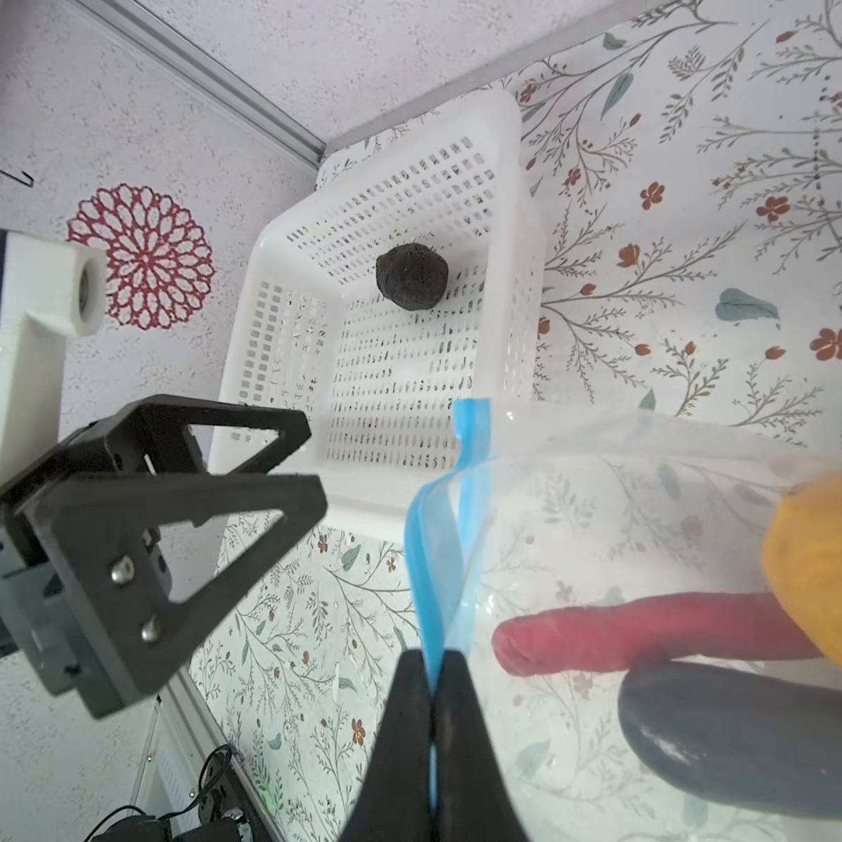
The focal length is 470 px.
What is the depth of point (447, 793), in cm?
6.2
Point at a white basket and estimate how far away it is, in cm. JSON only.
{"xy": [375, 366], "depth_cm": 48.7}
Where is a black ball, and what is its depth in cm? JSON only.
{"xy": [412, 270], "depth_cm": 39.0}
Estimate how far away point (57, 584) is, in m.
0.145
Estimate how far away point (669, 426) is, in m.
0.263
